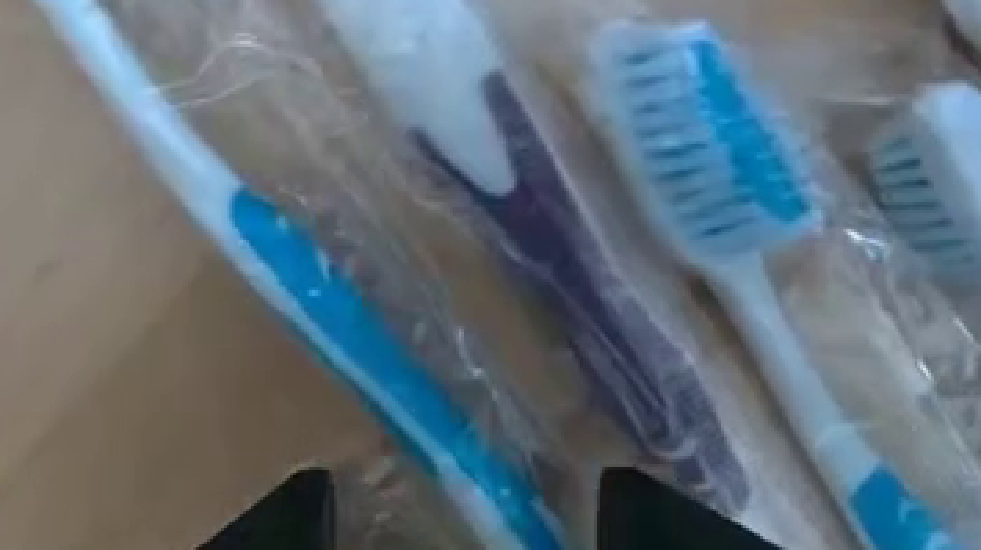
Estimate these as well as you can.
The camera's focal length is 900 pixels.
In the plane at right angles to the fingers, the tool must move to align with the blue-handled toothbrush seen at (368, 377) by 0.011m left and 0.017m up.
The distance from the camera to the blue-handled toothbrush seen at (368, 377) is 0.101m.
